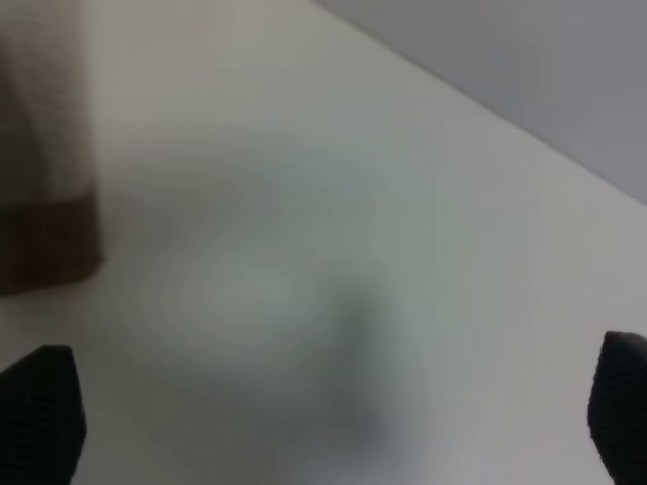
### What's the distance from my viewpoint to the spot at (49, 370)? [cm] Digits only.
10

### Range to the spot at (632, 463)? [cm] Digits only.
11

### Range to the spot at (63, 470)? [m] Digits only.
0.11

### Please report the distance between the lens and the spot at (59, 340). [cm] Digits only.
16

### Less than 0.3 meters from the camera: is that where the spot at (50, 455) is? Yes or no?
Yes

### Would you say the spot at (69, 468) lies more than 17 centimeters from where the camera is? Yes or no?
No

